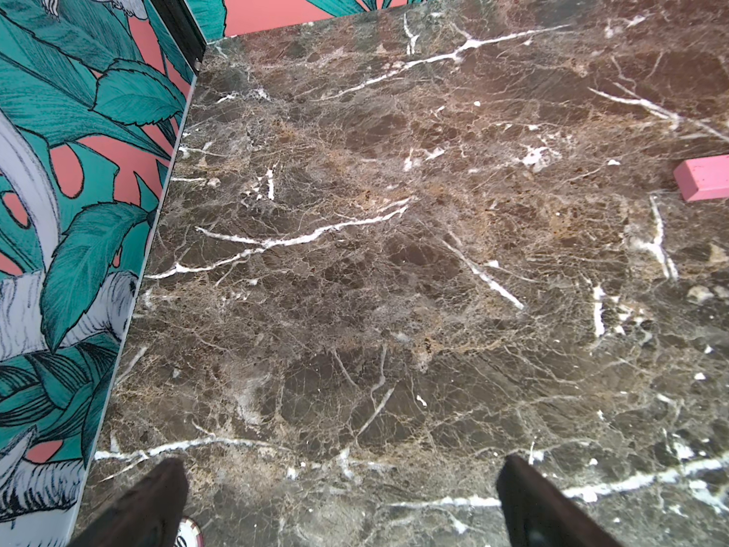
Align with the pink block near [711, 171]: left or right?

right

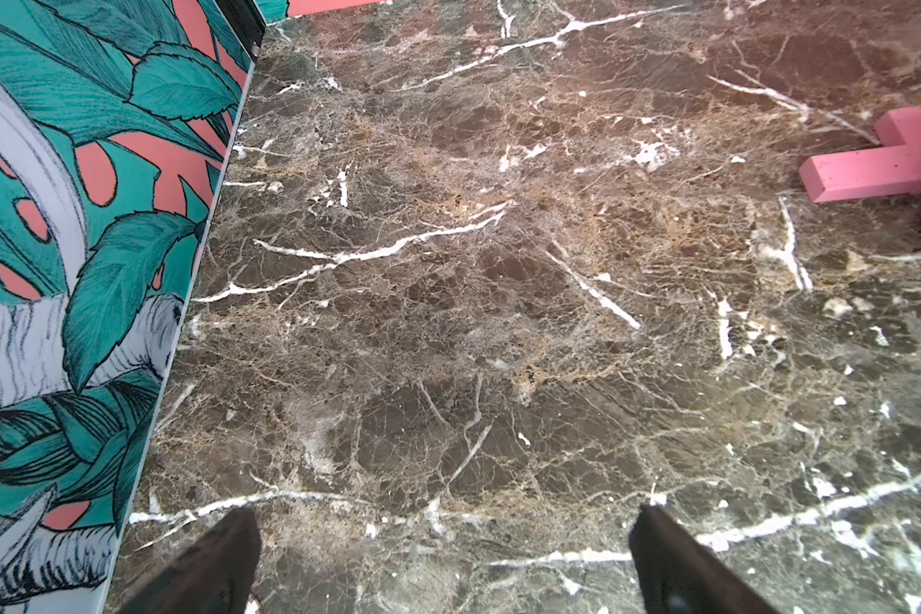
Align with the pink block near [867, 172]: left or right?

right

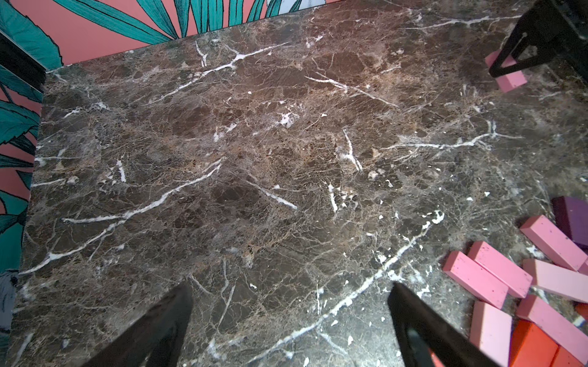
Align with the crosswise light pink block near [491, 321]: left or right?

right

